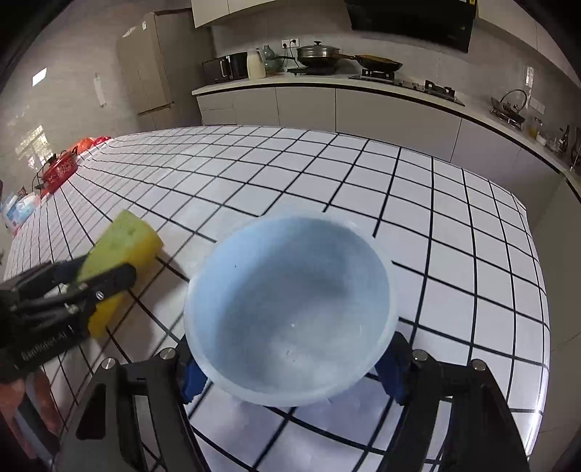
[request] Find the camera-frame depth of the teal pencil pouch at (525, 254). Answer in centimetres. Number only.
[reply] No teal pencil pouch visible.
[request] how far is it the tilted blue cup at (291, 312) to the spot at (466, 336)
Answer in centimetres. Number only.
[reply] 11.3
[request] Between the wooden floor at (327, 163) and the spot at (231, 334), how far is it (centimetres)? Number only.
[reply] Not found.
